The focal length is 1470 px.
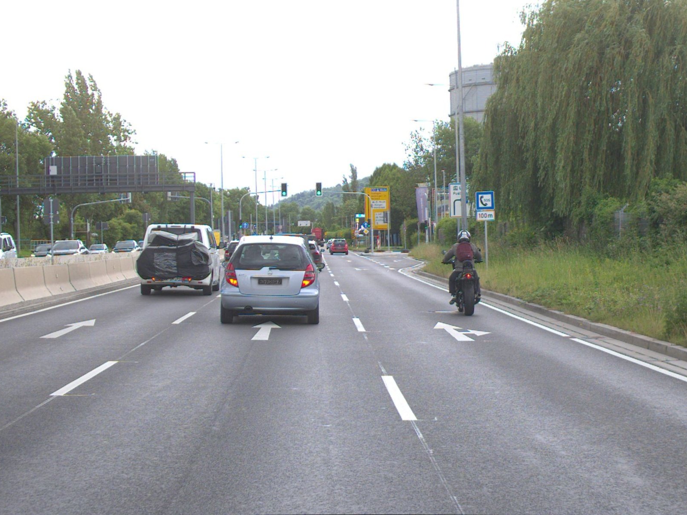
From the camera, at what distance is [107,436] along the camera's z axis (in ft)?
37.4

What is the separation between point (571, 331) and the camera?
2615cm

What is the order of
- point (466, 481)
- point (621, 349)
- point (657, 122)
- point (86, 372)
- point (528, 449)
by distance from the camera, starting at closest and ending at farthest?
point (466, 481) < point (528, 449) < point (86, 372) < point (621, 349) < point (657, 122)

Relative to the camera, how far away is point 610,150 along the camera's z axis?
51.5 metres

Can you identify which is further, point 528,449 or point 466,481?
point 528,449

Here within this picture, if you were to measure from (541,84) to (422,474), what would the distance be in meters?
43.7

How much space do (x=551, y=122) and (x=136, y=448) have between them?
41.7 m

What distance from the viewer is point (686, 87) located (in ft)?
172

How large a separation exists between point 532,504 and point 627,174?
44.6 metres

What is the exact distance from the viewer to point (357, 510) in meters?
8.23

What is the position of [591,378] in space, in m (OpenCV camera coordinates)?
(2.80, 1.36, 16.58)

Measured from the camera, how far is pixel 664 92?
51184 mm

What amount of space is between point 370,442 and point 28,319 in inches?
719

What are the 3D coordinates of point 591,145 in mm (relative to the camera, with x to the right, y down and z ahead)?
(8726, -3912, 51750)

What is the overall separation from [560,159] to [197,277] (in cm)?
1922

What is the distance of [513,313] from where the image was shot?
31793 mm

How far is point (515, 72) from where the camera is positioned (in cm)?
5703

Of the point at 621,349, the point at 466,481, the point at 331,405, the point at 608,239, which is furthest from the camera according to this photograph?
the point at 608,239

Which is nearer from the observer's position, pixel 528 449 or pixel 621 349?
pixel 528 449

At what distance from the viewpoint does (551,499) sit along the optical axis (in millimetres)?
8822

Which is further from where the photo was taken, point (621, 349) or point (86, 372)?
point (621, 349)

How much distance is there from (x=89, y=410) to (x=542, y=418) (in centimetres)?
407

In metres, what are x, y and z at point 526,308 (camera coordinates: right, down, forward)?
(4.23, 1.17, 33.96)
